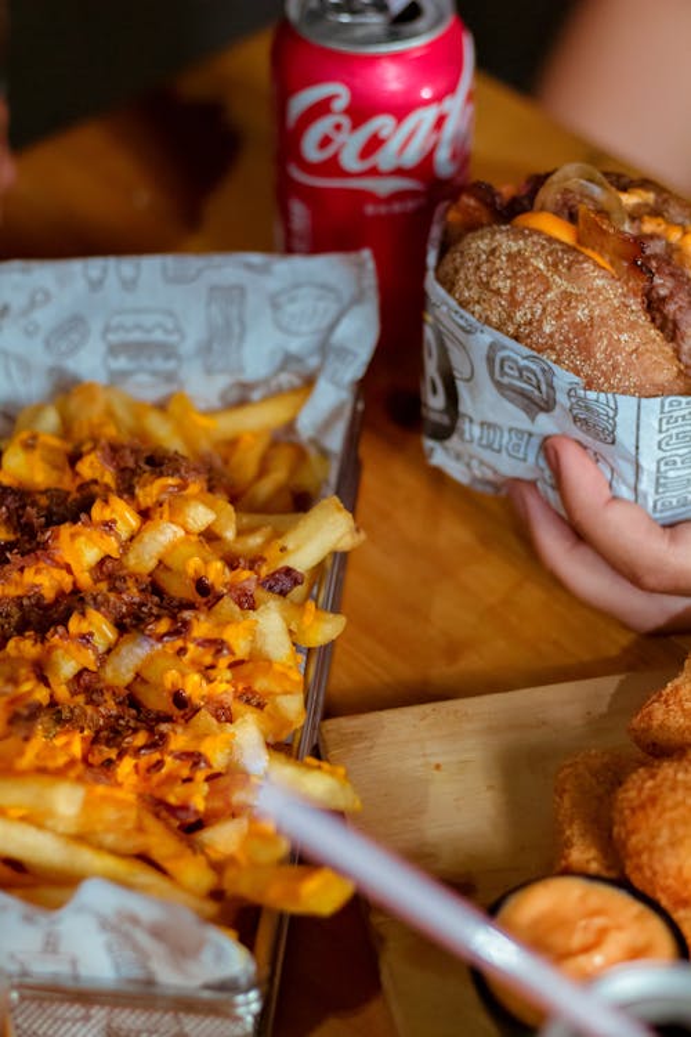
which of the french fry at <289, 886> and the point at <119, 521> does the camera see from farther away the point at <119, 521>
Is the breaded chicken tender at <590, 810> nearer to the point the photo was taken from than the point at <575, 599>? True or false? true
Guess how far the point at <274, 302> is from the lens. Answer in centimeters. 76 centimeters
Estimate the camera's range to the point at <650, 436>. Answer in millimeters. 639 millimeters
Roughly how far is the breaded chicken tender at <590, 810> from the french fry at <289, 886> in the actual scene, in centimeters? 11 centimeters
